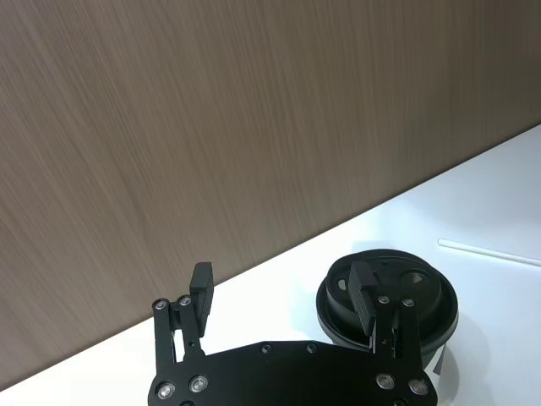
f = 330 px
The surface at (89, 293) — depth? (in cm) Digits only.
37.0
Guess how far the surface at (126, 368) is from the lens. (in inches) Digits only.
13.8
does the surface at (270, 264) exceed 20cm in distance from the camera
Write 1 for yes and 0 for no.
1
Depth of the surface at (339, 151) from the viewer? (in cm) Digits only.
45.6
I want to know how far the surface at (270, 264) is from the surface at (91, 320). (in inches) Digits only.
8.8
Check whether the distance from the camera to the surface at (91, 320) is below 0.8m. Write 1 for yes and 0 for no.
1
